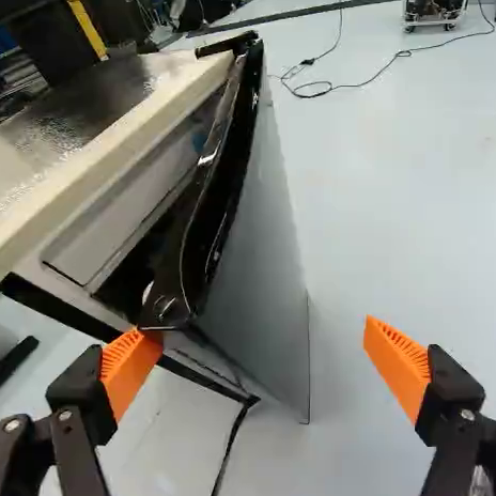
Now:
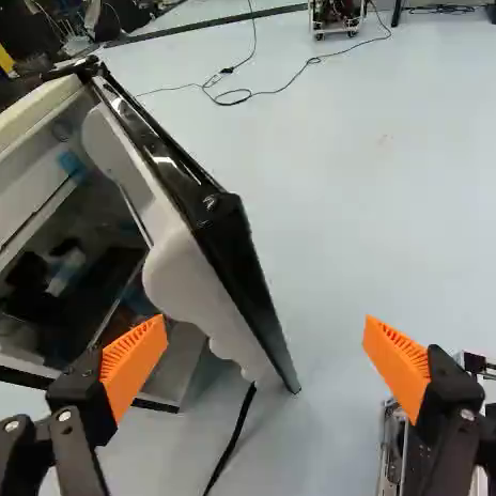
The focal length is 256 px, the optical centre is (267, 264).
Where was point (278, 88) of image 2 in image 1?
[362, 81]
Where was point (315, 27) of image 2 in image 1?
[408, 18]
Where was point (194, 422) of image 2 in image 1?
[260, 417]
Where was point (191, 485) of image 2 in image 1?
[255, 480]
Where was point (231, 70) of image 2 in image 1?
[312, 61]
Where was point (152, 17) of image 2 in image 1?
[233, 8]
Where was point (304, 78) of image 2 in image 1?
[391, 72]
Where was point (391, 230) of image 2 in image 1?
[492, 247]
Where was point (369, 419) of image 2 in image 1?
hidden
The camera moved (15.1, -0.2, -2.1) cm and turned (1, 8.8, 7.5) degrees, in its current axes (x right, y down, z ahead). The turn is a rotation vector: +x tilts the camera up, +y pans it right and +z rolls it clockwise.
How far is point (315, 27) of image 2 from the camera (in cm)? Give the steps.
Same point in image 1: (408, 18)
Lens distortion: too large to triangulate
Estimated depth ≈ 249.5 cm
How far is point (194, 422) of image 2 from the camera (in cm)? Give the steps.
Same point in image 1: (260, 417)
Lens distortion: small
Corrected for the turn = (260, 417) rotated by (-1, -8.8, -7.5) degrees = (241, 427)
Shift in x = 241 − 194 = 47 px
Pixels from centre = 241 − 267 = -26 px
Depth = (focal length × move right − pixels from centre × move ahead) / shift = (256 × 15.1 − (-26) × (-2.1)) / 47 = (3865.6 − 54.6) / 47 = 3811 / 47 = 81.1 cm
